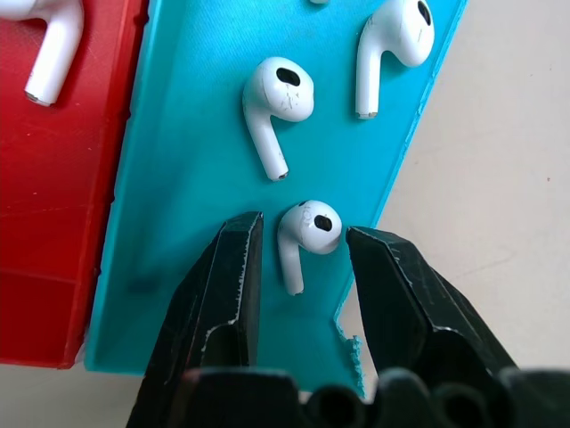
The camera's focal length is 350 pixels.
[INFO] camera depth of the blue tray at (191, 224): 3.9 inches.
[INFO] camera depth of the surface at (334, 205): 4.2 inches.
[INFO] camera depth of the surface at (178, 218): 3.8 inches.
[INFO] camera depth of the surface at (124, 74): 2.5 inches.
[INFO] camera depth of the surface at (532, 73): 4.3 inches.
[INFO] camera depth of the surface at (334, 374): 3.9 inches.
